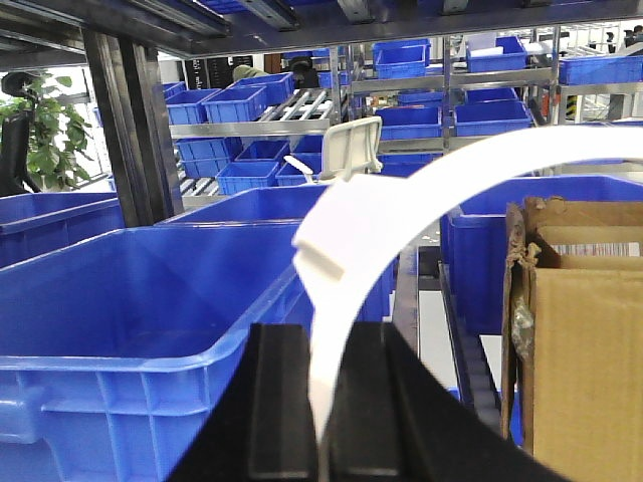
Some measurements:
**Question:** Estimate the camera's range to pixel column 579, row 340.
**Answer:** The distance between the lens and pixel column 579, row 340 is 32.7 cm.

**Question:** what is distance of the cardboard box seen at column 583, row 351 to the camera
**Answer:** Judging by eye, the cardboard box seen at column 583, row 351 is 32.8 cm from the camera.

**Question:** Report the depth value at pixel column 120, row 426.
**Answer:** Looking through the camera, pixel column 120, row 426 is about 29.8 cm away.

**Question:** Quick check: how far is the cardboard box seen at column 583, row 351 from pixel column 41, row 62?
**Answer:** Going straight from the cardboard box seen at column 583, row 351 to pixel column 41, row 62 covers 105.3 cm.

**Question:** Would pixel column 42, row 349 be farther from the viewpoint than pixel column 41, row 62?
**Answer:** Nope.

